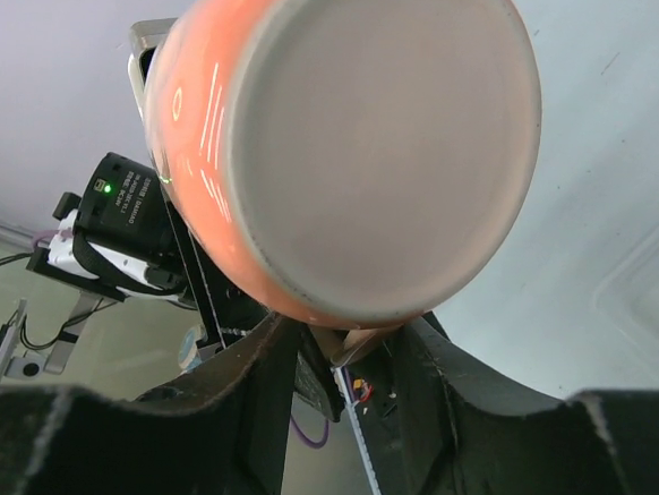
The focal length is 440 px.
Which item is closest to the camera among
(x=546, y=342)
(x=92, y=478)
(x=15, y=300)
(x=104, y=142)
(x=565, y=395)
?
(x=92, y=478)

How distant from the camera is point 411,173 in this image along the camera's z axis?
9.7 cm

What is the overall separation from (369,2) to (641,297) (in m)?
0.34

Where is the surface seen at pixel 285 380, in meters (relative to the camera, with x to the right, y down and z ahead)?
(-0.011, 0.035, 0.116)

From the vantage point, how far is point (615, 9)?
46.0 centimetres

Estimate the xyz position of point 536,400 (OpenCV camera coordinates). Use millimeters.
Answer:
(32, 24, 67)

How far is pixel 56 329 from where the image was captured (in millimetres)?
797

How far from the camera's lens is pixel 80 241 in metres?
0.27

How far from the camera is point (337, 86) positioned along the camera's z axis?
88 mm

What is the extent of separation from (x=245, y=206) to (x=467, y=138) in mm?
52

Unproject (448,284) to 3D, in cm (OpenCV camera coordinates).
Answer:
(2.9, 0.9, 10.7)

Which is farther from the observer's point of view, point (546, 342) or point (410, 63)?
point (546, 342)

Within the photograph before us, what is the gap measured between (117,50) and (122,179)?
1.413 ft

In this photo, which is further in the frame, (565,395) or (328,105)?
(565,395)

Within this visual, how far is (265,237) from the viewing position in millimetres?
89

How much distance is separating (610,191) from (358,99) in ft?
1.25

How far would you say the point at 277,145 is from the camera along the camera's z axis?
0.283ft

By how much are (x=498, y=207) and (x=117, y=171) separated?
0.766ft

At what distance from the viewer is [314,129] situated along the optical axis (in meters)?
0.09

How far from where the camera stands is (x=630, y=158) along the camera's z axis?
1.247 ft

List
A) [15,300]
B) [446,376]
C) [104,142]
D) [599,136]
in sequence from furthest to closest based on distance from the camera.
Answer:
[15,300] > [104,142] > [599,136] > [446,376]

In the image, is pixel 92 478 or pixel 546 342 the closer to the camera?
pixel 92 478

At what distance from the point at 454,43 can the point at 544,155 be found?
42.5 centimetres
